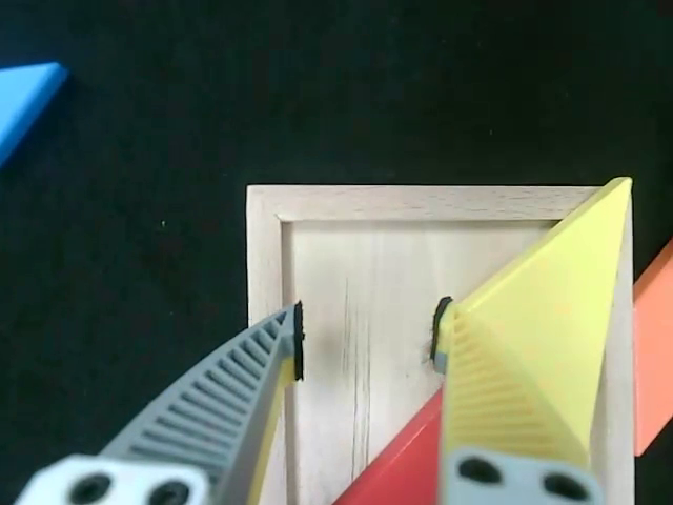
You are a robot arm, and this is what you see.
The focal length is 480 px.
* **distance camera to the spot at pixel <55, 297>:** 5.4 inches
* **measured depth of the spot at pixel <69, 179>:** 5.4 inches
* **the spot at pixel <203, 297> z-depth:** 5.6 inches
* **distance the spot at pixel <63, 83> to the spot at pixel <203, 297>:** 2.9 inches
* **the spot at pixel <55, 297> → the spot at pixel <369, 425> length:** 3.8 inches
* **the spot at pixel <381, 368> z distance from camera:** 5.6 inches
